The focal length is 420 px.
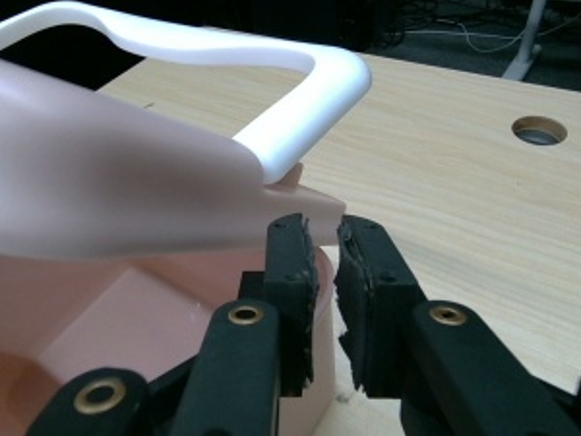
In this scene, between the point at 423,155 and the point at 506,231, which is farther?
the point at 423,155

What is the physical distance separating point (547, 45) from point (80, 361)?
1.959 metres

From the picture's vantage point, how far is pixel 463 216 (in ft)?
1.179

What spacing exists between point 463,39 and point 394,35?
29.7 cm

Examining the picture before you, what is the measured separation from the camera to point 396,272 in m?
0.079

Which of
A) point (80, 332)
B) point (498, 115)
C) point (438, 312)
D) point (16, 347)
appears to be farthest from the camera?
point (498, 115)

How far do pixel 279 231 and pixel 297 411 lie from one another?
0.155 metres

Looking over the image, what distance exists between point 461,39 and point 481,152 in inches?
65.17

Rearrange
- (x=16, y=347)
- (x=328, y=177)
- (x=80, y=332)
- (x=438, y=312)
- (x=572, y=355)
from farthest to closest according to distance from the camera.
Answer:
(x=328, y=177), (x=80, y=332), (x=16, y=347), (x=572, y=355), (x=438, y=312)

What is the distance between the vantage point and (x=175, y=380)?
6.4cm

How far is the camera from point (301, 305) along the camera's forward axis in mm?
76

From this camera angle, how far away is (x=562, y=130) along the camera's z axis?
0.421 meters

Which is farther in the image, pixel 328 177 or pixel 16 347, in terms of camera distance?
pixel 328 177

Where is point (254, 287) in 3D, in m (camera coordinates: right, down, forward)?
(-0.007, 0.014, 0.083)

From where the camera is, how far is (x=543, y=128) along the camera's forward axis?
0.441 meters

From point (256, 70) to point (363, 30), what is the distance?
4.991ft

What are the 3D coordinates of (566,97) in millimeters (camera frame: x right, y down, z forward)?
(295, -129, 452)

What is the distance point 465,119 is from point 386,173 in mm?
120

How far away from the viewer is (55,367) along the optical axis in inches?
11.94

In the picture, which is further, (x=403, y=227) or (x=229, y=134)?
(x=229, y=134)

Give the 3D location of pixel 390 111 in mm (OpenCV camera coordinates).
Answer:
(112, -119, 473)

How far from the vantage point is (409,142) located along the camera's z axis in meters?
0.433

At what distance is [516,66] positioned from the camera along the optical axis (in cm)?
155.4
